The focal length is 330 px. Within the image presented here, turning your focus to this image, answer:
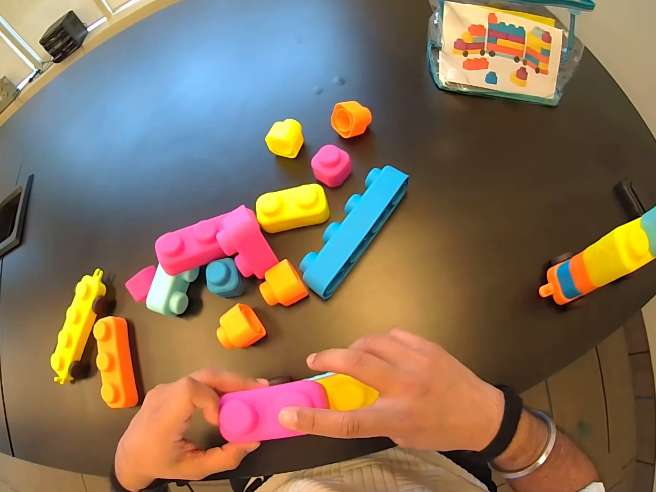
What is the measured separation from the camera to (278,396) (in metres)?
0.226

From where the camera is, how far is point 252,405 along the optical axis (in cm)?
22.7

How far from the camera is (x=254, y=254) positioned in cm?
36.1

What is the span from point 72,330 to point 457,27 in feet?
2.529

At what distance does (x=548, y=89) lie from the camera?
0.427 m

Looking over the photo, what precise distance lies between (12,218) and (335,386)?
84.2 centimetres

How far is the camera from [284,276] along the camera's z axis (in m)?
0.367

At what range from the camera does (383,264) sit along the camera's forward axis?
40.1cm

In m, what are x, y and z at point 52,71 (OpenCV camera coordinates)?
(-1.997, -1.329, 1.512)

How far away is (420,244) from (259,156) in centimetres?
27.3

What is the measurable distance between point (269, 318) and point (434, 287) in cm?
20.4

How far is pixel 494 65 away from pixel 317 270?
44.0cm

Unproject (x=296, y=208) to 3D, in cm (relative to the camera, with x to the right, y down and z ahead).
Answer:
(-3.8, -4.5, 39.8)

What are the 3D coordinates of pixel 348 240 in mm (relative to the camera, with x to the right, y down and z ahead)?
(22, -6, 369)

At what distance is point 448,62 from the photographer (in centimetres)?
44.4

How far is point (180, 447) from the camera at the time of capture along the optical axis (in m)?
0.208

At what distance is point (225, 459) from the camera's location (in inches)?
8.54

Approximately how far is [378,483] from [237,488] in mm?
321
